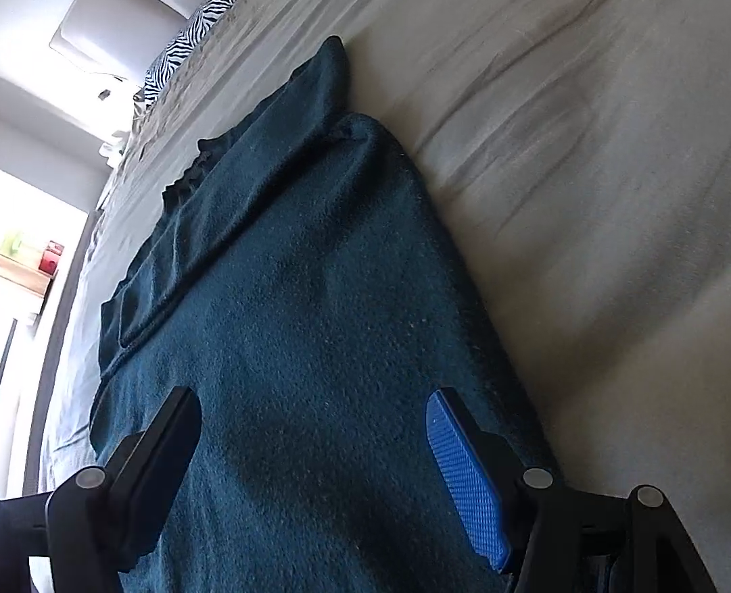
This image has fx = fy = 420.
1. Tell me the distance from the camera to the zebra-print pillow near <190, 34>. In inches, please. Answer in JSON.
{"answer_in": 56.6}
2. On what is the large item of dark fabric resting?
It is resting on a bed covered with a greyish-beige sheet.
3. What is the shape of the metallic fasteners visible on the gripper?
The metallic fasteners are round.
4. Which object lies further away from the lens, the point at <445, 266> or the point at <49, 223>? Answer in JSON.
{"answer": "point at <49, 223>"}
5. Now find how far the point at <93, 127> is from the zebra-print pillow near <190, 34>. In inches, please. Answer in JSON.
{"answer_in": 44.3}
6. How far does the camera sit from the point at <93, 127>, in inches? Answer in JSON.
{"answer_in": 81.2}
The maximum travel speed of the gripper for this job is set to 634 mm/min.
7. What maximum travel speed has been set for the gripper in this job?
The maximum travel speed has been set to 634 mm/min.
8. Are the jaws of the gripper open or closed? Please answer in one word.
Open
